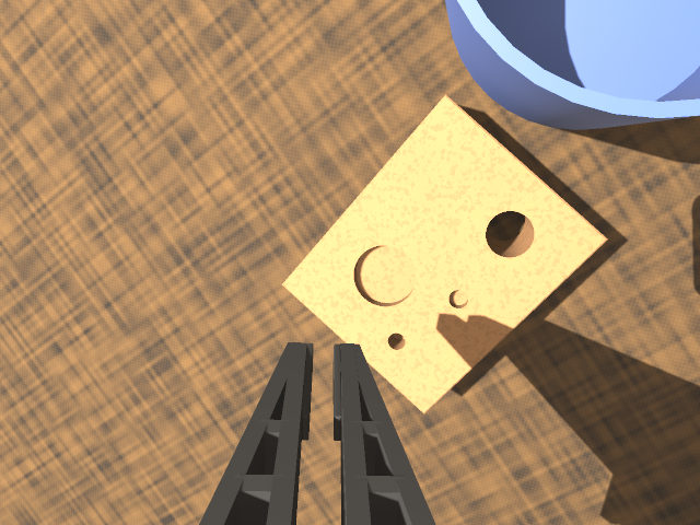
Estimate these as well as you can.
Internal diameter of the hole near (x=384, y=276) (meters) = 0.02
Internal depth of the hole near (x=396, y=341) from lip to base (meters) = 0.01
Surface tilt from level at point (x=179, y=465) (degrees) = 0
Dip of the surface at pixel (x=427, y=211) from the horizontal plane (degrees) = 0
